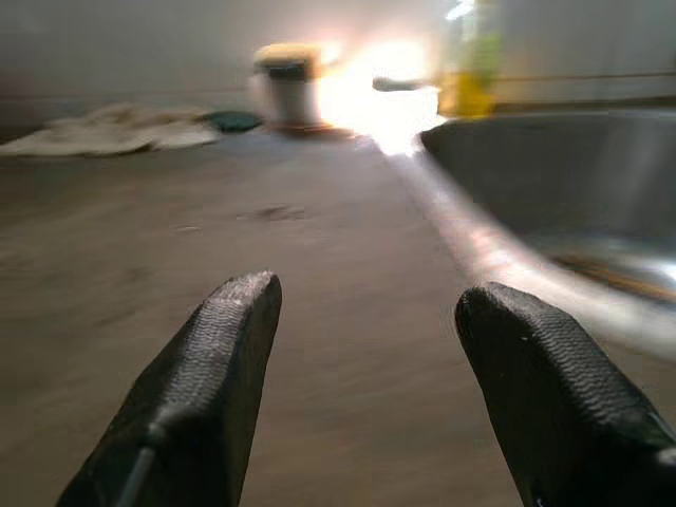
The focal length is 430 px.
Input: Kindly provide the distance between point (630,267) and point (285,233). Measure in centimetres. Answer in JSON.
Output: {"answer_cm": 54.9}
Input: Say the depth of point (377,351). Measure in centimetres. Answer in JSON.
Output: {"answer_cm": 15.6}
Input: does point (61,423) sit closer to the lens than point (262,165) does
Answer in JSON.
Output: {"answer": true}
